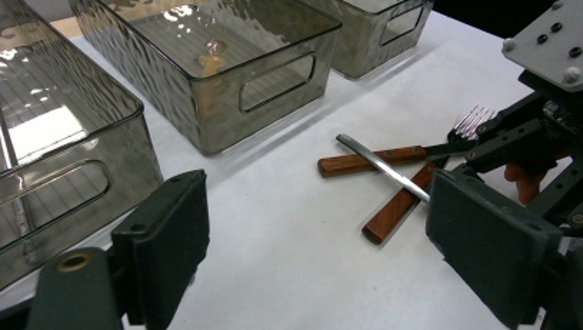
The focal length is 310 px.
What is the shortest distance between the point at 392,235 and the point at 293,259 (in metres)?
0.076

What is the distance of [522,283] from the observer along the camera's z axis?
0.215 feet

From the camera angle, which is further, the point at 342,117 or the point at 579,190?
the point at 342,117

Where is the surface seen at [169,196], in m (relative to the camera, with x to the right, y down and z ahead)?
(-0.031, 0.008, 0.079)

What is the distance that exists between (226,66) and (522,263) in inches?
12.88

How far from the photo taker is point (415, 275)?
0.681ft

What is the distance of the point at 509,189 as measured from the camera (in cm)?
26.6

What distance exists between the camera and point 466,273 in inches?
3.22

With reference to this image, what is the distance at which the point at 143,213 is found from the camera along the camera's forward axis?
0.071 meters

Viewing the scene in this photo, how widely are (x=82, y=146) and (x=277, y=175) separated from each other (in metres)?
0.136

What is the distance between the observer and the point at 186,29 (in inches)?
15.41

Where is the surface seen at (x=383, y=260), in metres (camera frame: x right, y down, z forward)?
(0.063, 0.066, 0.212)

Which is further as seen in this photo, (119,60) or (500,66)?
(500,66)

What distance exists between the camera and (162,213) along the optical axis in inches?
2.79

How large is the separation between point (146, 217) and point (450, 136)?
0.304m

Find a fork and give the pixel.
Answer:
(475, 120)

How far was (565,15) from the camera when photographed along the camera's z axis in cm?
15.4

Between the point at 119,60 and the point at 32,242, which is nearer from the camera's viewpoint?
the point at 32,242
